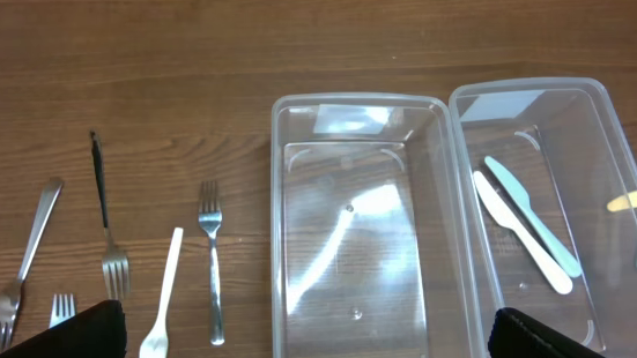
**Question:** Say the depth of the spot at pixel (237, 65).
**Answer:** 19.6 in.

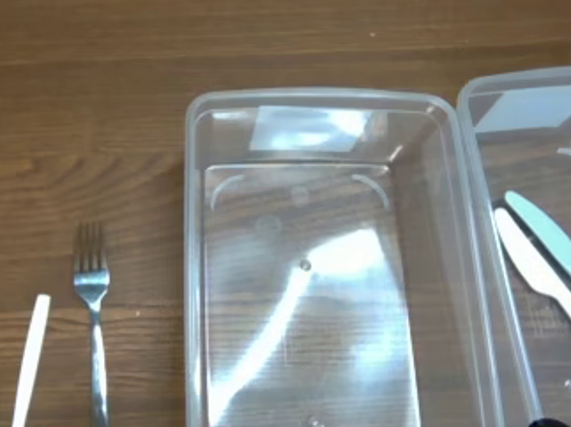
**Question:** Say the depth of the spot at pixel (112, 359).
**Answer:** 16.2 in.

